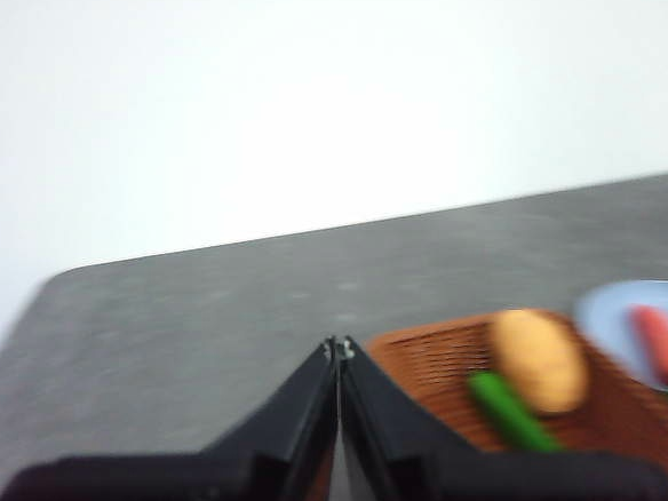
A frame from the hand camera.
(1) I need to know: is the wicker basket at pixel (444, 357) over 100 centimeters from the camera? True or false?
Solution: false
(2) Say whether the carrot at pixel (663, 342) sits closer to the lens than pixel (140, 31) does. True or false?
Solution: true
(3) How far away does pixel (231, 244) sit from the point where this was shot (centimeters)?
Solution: Looks like 81.5 centimeters.
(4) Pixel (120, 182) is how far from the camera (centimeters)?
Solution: 73.9 centimeters.
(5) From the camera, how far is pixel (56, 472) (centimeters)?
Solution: Somewhere near 5.5 centimeters.
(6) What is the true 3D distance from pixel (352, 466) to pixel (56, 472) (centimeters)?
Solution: About 6.2 centimeters, straight-line.
